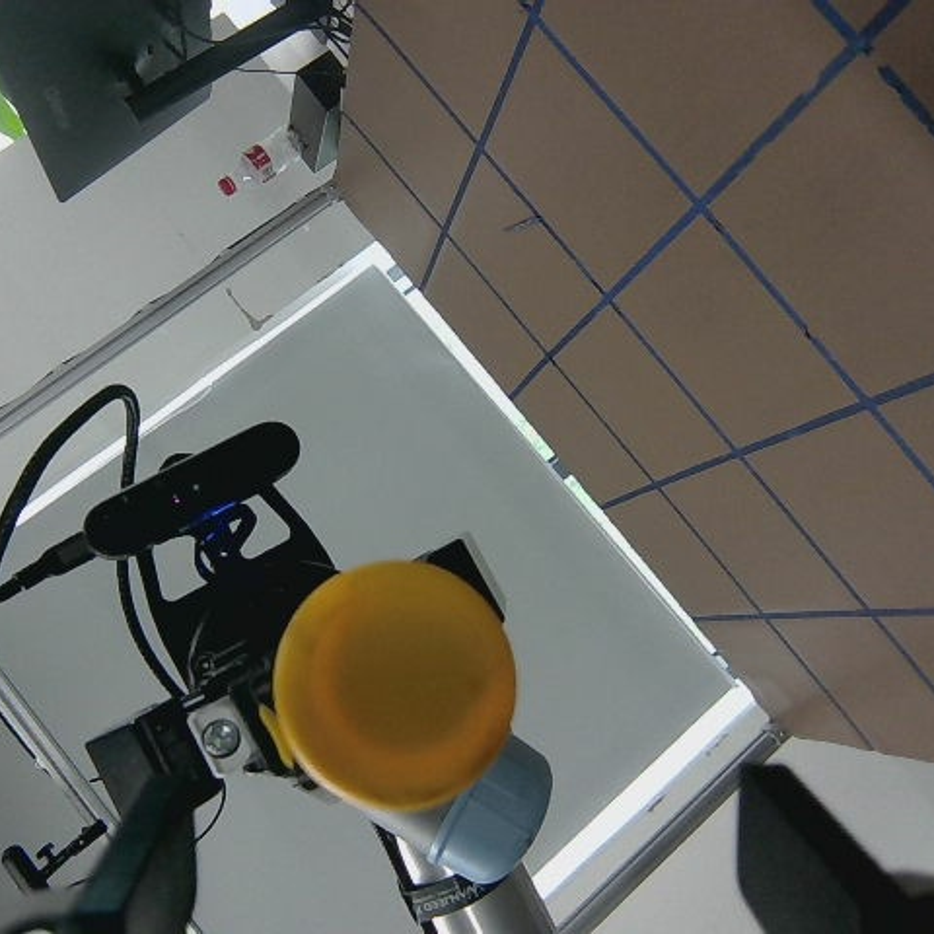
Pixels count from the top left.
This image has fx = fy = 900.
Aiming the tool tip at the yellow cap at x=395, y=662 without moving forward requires 0.5 inches left and 1.0 inches up.
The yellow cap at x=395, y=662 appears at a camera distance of 6.1 inches.
